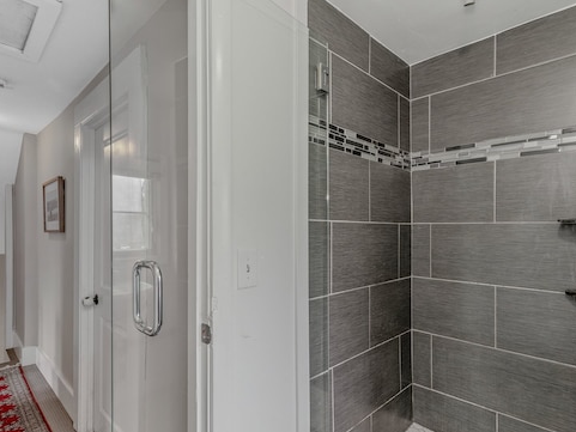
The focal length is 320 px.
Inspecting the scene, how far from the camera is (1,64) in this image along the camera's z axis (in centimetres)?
162

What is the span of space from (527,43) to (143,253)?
1.99 m

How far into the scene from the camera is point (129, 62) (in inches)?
47.5

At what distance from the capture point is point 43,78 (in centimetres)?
178

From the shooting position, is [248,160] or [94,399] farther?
[94,399]

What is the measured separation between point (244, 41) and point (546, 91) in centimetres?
142

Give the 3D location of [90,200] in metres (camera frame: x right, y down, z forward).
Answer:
(-1.22, -0.09, 1.89)

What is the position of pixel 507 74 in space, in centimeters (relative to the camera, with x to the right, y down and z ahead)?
(108, -70, 163)

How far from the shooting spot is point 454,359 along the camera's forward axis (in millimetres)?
1743

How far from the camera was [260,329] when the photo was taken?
1028 mm

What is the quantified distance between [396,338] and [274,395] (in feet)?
3.19

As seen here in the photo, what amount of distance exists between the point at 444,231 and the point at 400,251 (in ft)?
0.87

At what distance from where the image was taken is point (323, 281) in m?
1.31

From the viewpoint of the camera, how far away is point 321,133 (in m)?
1.33

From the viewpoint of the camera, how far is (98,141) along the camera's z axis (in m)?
1.90

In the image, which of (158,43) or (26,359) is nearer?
(158,43)

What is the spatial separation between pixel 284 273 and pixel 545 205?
1288mm

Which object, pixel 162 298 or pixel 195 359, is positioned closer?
pixel 195 359

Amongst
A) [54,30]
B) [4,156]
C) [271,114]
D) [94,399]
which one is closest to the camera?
[271,114]

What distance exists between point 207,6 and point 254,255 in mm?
760

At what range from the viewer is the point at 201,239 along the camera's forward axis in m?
0.93

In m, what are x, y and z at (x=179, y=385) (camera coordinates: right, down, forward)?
(-0.37, 0.57, 1.02)

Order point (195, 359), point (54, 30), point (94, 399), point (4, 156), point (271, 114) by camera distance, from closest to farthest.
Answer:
point (195, 359) → point (271, 114) → point (54, 30) → point (94, 399) → point (4, 156)
